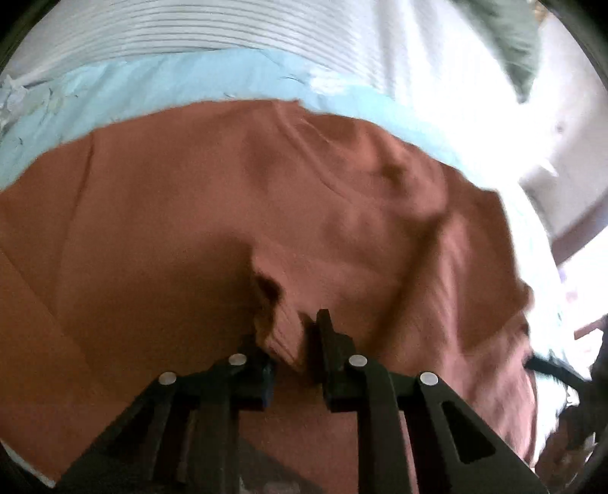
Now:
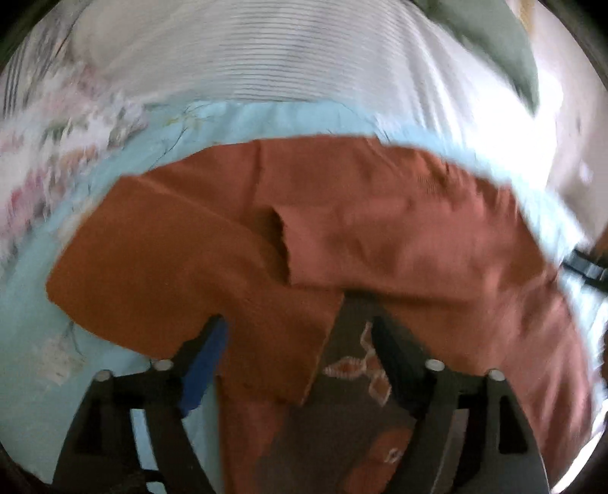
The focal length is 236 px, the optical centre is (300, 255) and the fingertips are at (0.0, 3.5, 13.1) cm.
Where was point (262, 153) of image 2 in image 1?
[94, 156]
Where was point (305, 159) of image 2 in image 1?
[162, 154]
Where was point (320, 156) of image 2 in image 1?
[189, 145]
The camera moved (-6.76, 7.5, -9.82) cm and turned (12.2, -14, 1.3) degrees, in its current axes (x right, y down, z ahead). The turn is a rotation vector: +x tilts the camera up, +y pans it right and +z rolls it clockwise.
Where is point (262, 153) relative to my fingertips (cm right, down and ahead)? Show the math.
Same point in image 1: (94, 156)
Lens distortion: too large to triangulate
Estimated depth: about 25.1 cm
Right of the camera: about -4.3 cm
Down from the camera: about -11.8 cm
Offset = (right, down, depth) - fingertips = (-4.3, -11.8, 25.1) - (0.0, 3.5, 13.1) = (-4.3, -15.3, 12.0) cm
Between the fingers? no
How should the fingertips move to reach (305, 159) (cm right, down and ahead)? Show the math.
Same point in image 1: (162, 154)
Lens distortion: too large to triangulate
Estimated depth: about 25.7 cm
Right of the camera: about 0.6 cm
Down from the camera: about -11.1 cm
Offset = (right, down, depth) - fingertips = (0.6, -11.1, 25.7) - (0.0, 3.5, 13.1) = (0.6, -14.6, 12.6) cm
Between the fingers? no
